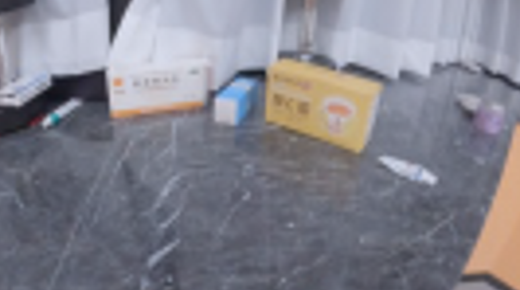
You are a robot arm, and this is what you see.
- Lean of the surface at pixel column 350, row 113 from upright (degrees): 5
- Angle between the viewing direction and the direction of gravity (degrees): 62
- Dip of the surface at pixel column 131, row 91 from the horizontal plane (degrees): 84
